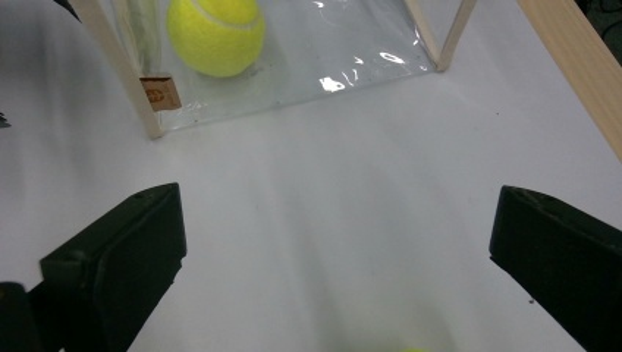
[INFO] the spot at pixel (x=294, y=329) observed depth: 0.200 m
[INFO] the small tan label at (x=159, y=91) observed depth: 0.192 m
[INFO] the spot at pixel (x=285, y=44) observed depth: 0.273 m
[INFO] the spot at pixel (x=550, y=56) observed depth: 0.301 m
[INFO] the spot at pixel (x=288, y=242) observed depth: 0.218 m
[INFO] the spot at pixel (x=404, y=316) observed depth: 0.210 m
